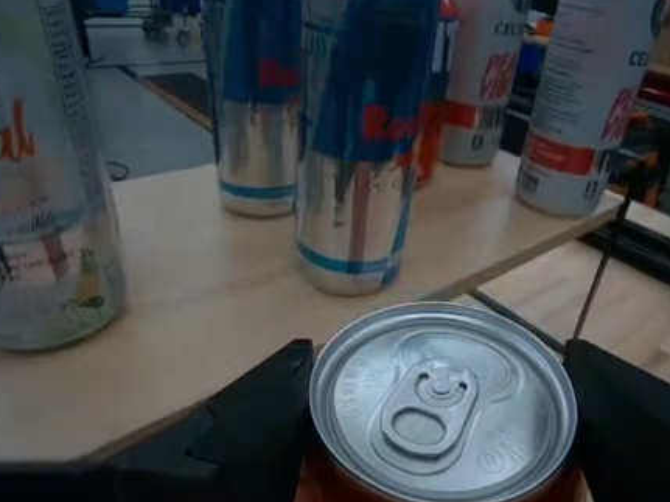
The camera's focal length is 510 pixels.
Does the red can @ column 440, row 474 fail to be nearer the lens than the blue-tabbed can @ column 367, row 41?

no

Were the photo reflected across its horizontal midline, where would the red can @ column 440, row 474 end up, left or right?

right

